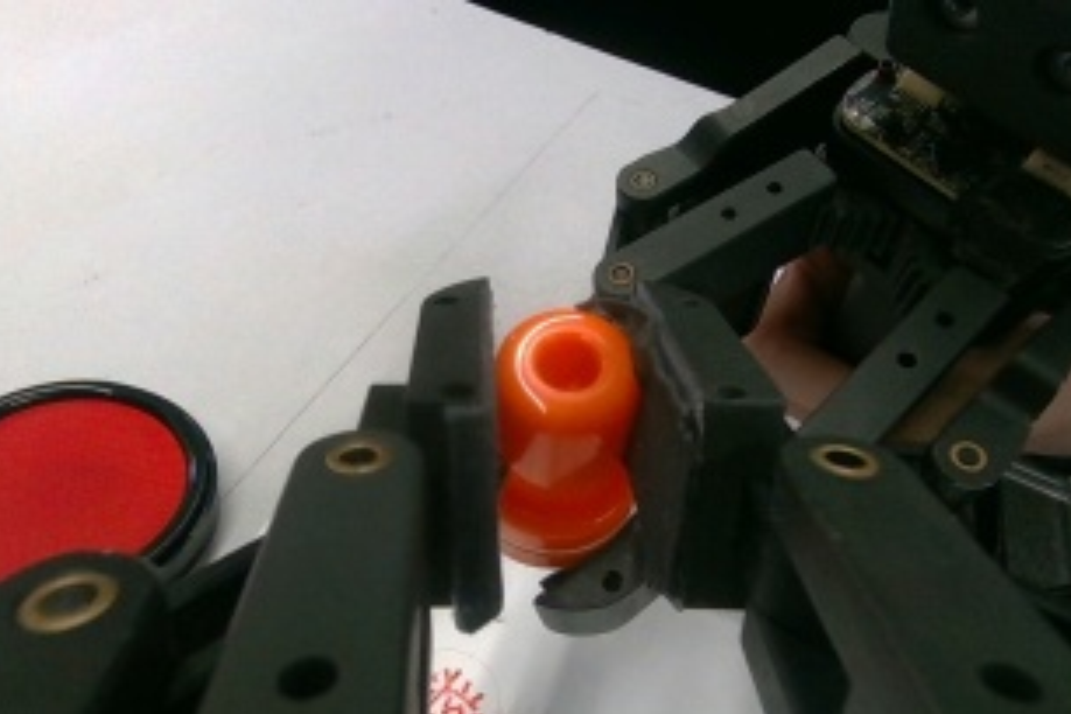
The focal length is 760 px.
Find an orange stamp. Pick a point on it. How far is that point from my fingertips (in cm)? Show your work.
Where the fingertips would meet: pixel (541, 387), depth ≈ 10.8 cm
Orange stamp: pixel (568, 432), depth ≈ 9.9 cm
Ahead = object depth - fingertip depth = 9.9 - 10.8 = -0.9 cm
Right of the fingertips ≈ 0.3 cm
Down from the fingertips ≈ 0.6 cm
Distance = sqrt(ahead^2 + right^2 + down^2) = sqrt((-0.9)^2 + 0.3^2 + 0.6^2) = 1.1 cm
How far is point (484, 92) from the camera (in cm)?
38.8
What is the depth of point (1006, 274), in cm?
12.1
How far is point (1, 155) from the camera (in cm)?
27.7
